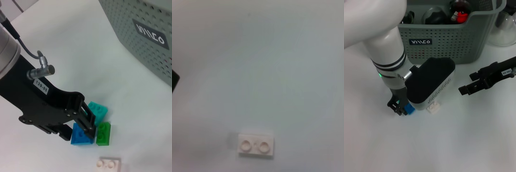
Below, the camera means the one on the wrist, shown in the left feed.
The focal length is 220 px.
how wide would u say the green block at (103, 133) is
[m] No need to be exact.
0.02 m.
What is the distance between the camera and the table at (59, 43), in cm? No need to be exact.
49 cm.
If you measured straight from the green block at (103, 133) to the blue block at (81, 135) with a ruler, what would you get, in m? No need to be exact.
0.03 m.
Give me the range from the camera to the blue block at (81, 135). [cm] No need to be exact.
31 cm.
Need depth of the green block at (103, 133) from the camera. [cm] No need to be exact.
30 cm.
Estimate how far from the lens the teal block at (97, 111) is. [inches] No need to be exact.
13 in.
